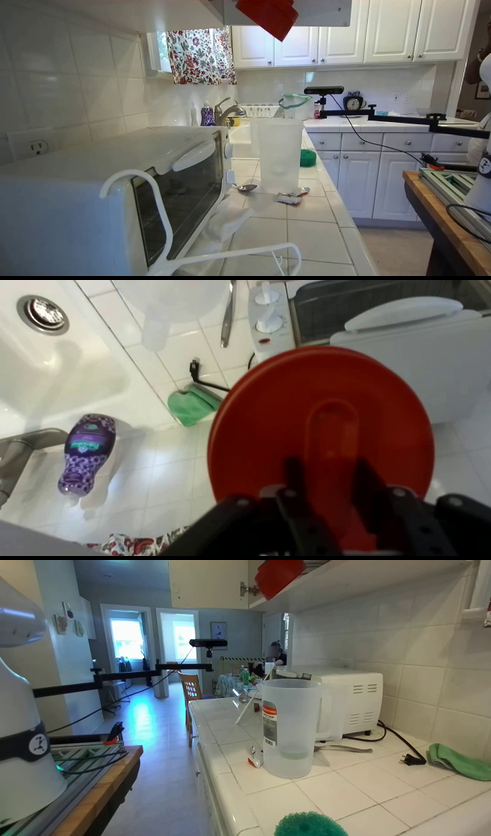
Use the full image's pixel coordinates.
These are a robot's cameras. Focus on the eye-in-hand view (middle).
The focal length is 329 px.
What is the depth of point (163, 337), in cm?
42.5
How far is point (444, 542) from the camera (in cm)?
9.2
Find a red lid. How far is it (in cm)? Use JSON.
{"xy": [267, 415], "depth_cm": 15.3}
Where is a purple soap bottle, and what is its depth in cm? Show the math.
Pixel: (88, 455)
Endpoints: (64, 443), (103, 464)
Apparent span = √((103 − 64)² + (464 − 443)²) = 44 px
Real span ≈ 9.8 cm
Depth = focal length × real span / apparent span = 329 × 9.8 / 44 = 73.3 cm
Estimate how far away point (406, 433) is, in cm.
15.7
